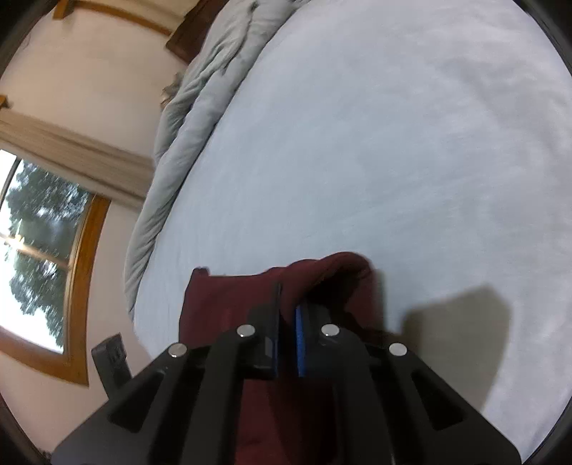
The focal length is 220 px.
point <256, 326> z-depth (centimetres): 9
camera proximity point <131, 154> vs point <326, 178>: point <326, 178>
range to point <155, 95> (centimetres): 144
